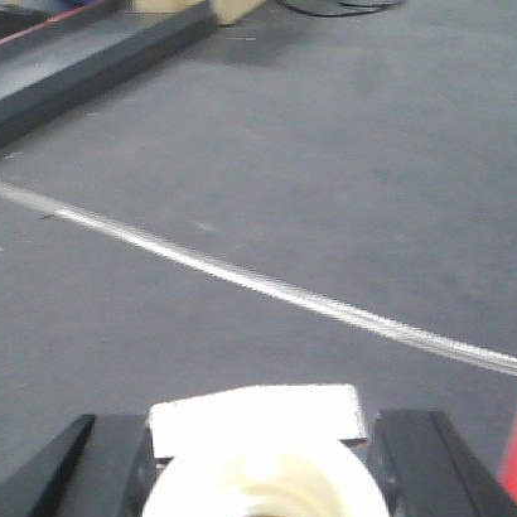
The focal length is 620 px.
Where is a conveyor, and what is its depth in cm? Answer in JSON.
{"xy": [304, 164], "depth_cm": 94.9}
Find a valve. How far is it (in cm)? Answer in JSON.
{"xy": [264, 505], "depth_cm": 19.2}
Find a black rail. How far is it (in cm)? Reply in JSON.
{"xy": [1, 101], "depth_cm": 99.3}
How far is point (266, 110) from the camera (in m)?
1.10
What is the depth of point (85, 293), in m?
0.75
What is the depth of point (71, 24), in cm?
139.4
